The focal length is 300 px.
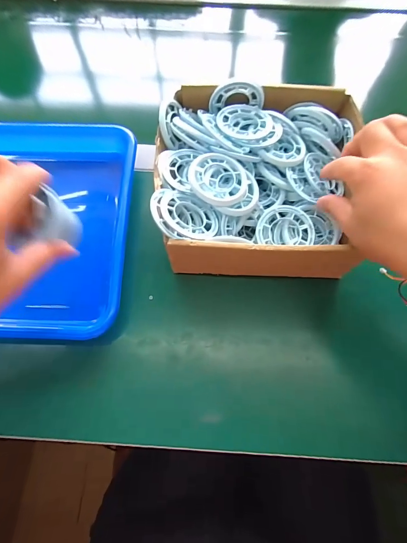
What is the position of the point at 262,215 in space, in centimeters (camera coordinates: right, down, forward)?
(6.0, -5.7, 30.5)

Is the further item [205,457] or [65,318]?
[205,457]

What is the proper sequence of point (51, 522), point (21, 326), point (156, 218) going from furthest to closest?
point (51, 522) → point (156, 218) → point (21, 326)

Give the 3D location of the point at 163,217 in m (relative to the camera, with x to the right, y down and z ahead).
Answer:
(-0.035, -0.047, 0.263)

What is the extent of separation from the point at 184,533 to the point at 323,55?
1.18m

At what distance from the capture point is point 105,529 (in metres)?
0.42

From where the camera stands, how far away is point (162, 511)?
0.46 m

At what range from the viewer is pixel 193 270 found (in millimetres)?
327

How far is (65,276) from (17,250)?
3.44 inches

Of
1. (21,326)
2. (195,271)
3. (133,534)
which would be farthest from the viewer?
(133,534)

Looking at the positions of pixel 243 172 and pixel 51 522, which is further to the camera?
pixel 51 522

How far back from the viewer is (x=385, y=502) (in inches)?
35.92

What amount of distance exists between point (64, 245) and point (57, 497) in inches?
37.73

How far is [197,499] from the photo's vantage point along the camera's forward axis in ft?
1.56

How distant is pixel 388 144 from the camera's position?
0.24 metres

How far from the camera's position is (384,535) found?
89.7cm

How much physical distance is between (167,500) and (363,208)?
50.3cm

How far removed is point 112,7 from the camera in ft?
1.77

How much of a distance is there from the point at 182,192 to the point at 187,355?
0.531 feet

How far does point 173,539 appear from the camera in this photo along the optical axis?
1.464ft

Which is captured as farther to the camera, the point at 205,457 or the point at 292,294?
the point at 205,457

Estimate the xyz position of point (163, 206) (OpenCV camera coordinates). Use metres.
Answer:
(-0.036, -0.058, 0.269)

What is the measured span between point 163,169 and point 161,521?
1.655 ft
